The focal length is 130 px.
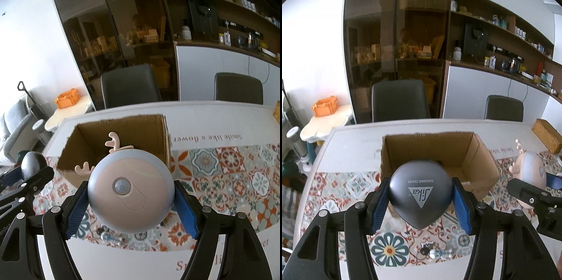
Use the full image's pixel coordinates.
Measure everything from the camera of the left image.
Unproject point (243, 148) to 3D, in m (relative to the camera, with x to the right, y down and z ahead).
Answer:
(0.361, 0.024, 0.359)

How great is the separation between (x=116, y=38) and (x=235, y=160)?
44.43 inches

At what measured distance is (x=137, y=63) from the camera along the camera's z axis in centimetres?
104.2

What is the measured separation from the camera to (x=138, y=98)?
90.0 cm

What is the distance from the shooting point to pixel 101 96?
126.8 centimetres

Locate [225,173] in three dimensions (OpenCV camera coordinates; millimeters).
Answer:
(250, 92, 318)

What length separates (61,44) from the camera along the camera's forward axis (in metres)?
1.042

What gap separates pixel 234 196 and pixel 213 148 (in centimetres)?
17.4

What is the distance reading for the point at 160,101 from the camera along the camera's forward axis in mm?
914

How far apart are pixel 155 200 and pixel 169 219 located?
0.786ft

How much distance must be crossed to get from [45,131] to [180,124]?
5.153 ft

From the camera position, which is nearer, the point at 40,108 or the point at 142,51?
the point at 142,51

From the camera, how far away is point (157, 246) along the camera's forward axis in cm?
22.6

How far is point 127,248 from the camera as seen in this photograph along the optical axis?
22.9 cm

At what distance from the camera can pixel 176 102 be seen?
0.603m

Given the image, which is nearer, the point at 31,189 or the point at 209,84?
the point at 31,189
